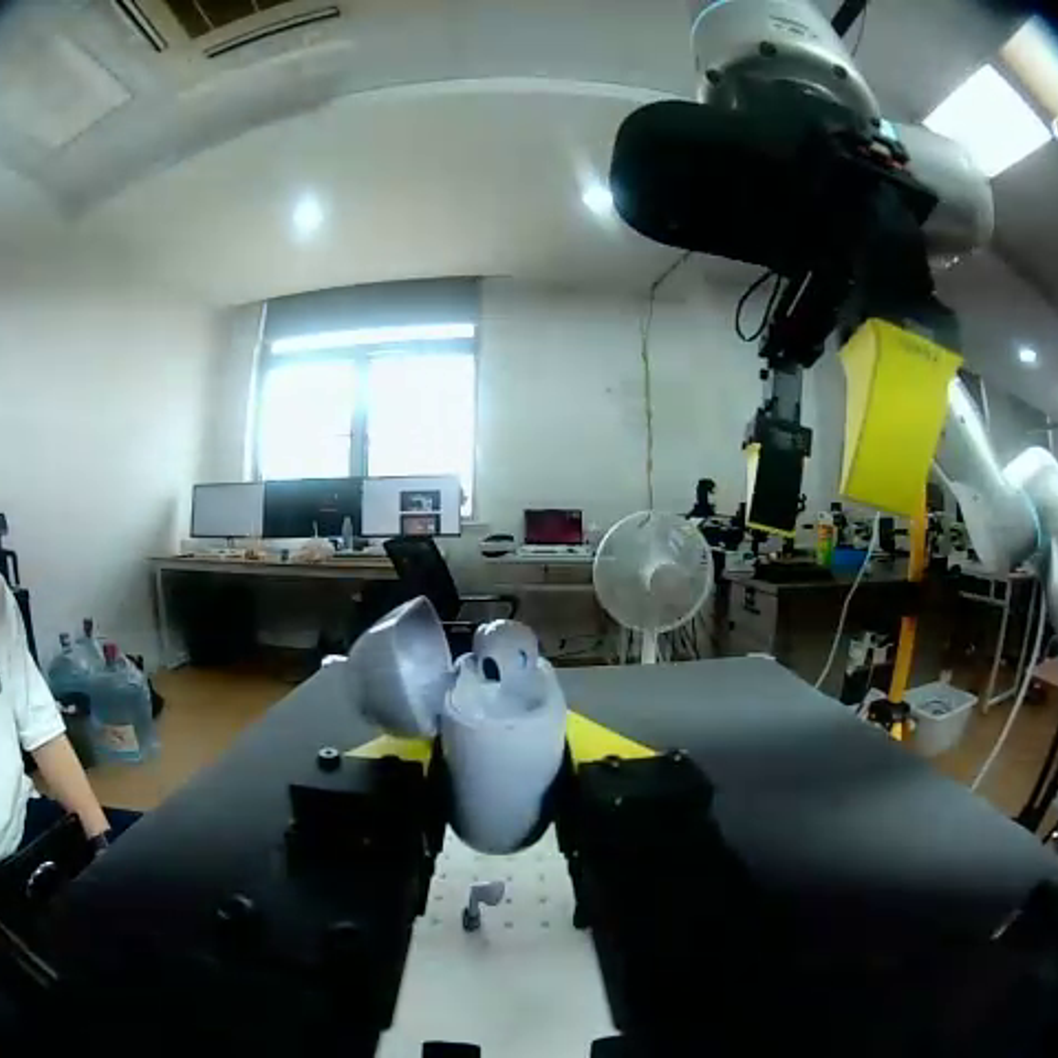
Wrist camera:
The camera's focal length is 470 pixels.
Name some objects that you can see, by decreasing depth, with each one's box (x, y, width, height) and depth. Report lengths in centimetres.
1. computer monitor: [525, 509, 59, 35]; 260.8 cm
2. computer monitor: [262, 478, 99, 62]; 251.3 cm
3. computer monitor: [361, 476, 102, 62]; 251.0 cm
4. computer monitor: [190, 483, 74, 57]; 250.6 cm
5. long desk: [150, 553, 450, 113]; 246.0 cm
6. black office chair: [384, 536, 134, 121]; 189.1 cm
7. long desk: [719, 560, 189, 128]; 129.9 cm
8. white electric fan: [593, 511, 121, 152]; 106.5 cm

